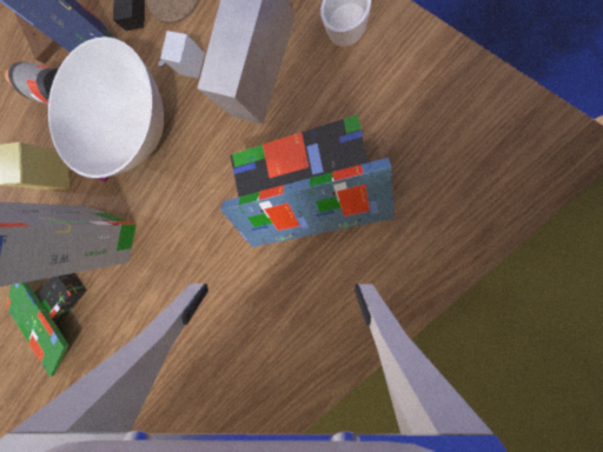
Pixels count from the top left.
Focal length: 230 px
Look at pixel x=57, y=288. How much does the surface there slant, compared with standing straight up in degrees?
90
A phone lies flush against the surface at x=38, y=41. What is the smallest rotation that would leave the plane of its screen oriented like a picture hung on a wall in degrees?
90
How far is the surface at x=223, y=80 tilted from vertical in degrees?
90
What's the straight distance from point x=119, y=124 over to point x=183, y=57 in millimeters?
153
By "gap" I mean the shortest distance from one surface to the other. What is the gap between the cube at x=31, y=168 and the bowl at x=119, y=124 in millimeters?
61
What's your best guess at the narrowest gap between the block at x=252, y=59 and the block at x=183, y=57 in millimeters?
68
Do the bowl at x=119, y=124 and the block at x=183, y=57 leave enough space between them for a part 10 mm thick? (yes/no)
yes
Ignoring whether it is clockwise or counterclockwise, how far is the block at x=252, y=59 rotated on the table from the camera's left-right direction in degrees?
71
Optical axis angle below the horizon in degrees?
76
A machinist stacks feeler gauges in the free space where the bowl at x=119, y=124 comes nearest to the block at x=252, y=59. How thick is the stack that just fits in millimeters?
71
